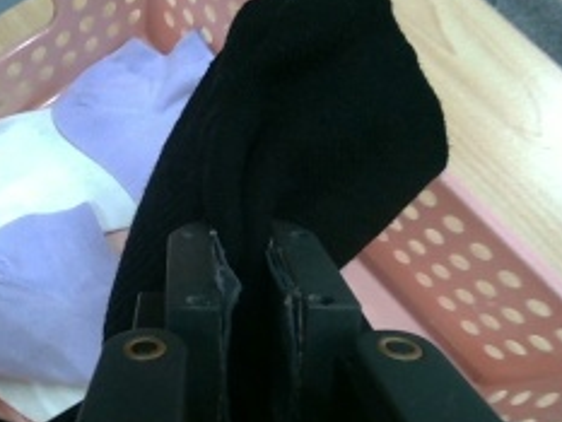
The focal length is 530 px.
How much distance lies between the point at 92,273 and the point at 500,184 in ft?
0.756

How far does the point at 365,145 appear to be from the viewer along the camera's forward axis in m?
0.105

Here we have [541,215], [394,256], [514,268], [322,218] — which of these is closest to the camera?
[322,218]

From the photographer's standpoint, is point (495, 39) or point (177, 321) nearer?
point (177, 321)

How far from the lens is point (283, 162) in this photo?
0.098m

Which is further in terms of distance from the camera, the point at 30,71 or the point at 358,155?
the point at 30,71

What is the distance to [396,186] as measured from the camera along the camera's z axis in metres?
0.110

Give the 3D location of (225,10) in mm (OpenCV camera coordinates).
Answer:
(-27, -95, 251)

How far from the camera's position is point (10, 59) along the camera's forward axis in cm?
24.1

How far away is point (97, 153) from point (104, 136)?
0.010 metres

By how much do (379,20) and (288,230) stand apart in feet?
0.150

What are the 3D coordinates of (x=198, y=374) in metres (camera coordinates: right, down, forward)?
(-0.011, 0.023, 0.071)

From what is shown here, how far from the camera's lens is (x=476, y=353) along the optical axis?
0.884ft

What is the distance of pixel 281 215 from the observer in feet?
0.329

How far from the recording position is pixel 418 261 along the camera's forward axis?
0.261m

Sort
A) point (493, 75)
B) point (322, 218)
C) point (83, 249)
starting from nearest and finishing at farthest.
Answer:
point (322, 218)
point (83, 249)
point (493, 75)

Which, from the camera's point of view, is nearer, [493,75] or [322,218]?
[322,218]

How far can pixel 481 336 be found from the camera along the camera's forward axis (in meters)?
0.260

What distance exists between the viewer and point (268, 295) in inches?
3.32

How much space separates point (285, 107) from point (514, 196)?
10.02 inches

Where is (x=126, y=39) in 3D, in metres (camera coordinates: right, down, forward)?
(-0.089, -0.099, 0.296)

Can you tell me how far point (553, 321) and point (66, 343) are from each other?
0.664 ft
